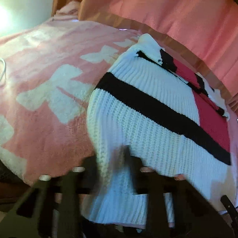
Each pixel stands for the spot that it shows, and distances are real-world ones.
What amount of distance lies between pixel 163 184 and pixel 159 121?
0.118 meters

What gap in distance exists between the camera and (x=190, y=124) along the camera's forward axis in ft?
0.624

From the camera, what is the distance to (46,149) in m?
0.107

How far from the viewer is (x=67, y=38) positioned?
0.238 meters

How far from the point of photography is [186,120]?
0.190 meters

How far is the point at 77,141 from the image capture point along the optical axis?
0.126m

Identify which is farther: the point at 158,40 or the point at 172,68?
the point at 158,40

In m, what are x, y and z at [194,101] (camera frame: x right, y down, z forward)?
(0.200, -0.046, 0.244)

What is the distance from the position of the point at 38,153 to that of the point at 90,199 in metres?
0.079

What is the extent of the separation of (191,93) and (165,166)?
235 millimetres

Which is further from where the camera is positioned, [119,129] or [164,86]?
[164,86]

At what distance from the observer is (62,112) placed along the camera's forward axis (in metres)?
0.137

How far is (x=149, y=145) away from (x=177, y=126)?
7.5 cm

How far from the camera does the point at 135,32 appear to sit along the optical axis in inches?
16.13

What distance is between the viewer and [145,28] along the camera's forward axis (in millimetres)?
373

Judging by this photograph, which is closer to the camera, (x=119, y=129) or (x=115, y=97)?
(x=119, y=129)

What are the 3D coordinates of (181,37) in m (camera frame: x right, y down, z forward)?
(0.294, -0.369, 0.353)
